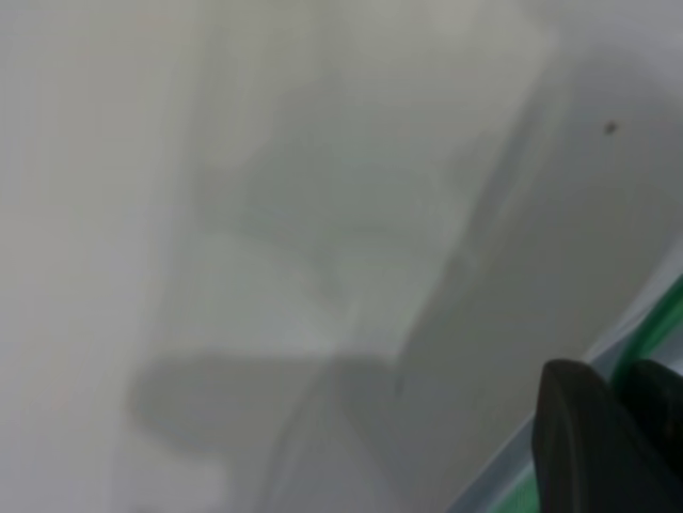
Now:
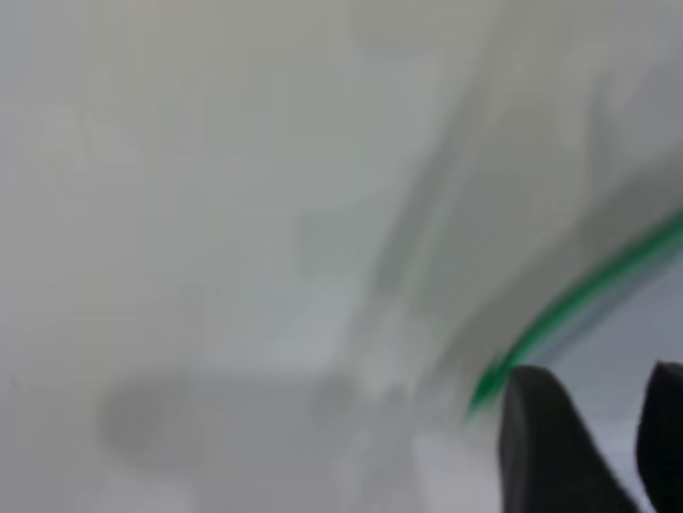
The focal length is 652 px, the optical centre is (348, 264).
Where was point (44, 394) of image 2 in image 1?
out of view
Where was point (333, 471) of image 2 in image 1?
out of view
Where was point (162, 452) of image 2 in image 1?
out of view
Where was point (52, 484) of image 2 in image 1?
out of view
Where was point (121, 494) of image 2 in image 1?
out of view
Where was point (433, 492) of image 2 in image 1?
out of view
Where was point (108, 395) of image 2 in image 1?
out of view
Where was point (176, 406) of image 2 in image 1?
out of view
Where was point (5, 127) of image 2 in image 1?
out of view
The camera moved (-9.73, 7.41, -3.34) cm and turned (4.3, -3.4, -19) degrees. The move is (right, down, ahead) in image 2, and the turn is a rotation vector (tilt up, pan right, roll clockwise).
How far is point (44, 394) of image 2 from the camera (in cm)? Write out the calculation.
In image 1: out of view, so can't triangulate
Depth ≈ 23.7 cm
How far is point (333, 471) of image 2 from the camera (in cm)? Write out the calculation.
In image 1: out of view, so can't triangulate
Depth ≈ 24.5 cm
